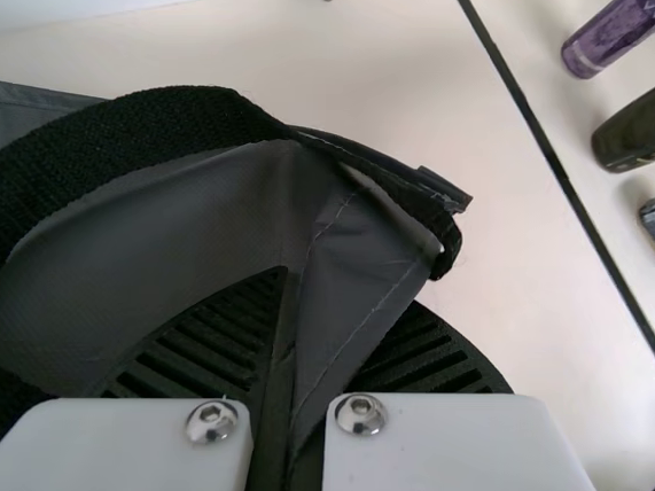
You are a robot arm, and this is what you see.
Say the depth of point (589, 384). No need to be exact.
17 inches
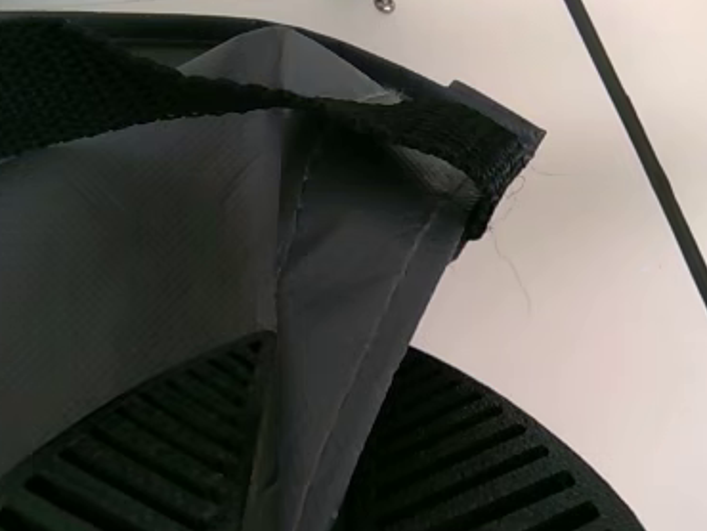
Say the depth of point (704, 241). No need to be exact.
22 inches
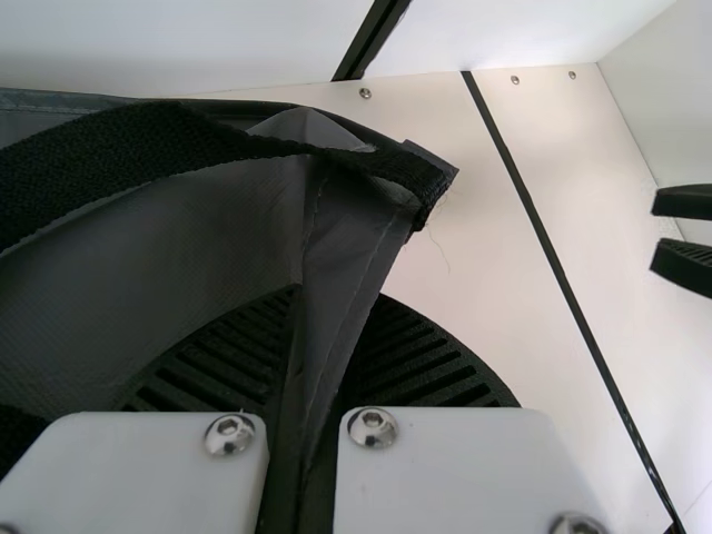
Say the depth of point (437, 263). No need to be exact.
18 inches
